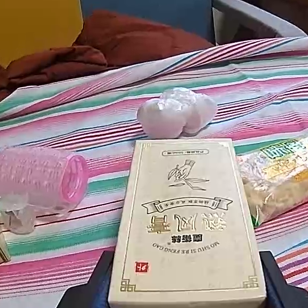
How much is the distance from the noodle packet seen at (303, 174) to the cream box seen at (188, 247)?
10.8 cm
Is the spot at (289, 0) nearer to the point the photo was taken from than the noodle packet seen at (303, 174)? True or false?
False
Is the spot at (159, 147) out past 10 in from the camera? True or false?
False
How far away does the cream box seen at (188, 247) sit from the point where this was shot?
10.8 cm
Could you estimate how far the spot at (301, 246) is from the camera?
15.7 cm
